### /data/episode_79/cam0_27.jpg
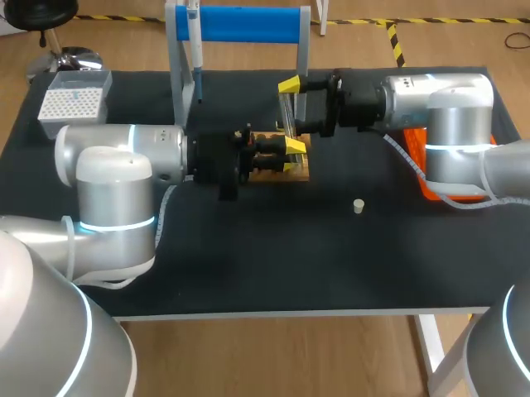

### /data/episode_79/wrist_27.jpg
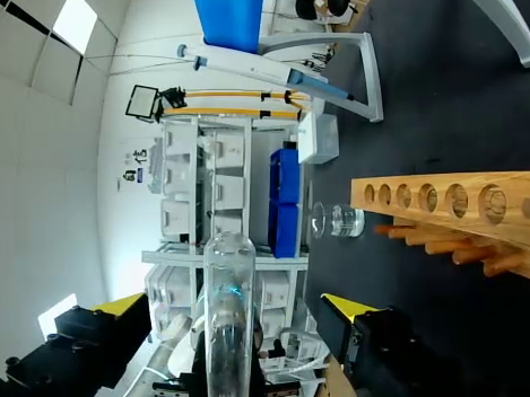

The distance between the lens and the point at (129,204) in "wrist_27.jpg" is 2.26 metres.
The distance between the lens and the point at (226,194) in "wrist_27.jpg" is 1.74 metres.
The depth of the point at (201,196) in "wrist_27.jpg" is 2.21 metres.
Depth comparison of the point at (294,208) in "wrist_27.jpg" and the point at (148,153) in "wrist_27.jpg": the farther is the point at (148,153) in "wrist_27.jpg".
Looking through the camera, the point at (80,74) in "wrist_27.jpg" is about 1.65 metres away.
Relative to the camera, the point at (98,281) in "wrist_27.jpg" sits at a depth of 2.16 metres.
